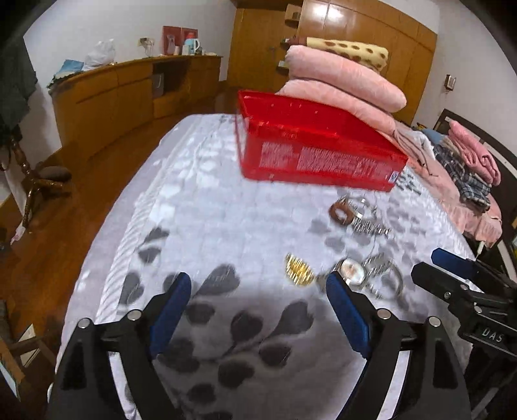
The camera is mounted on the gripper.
Query: Of the grey leaf-patterned bedspread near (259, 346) and the red tray, which one is farther from the camera?
Result: the red tray
Query: Find the depth of the gold pendant. Use cm. Roughly is fine.
Result: approx. 15cm
Query: How long is the gold pendant please (cm)? Roughly is fine.
Result: approx. 3cm
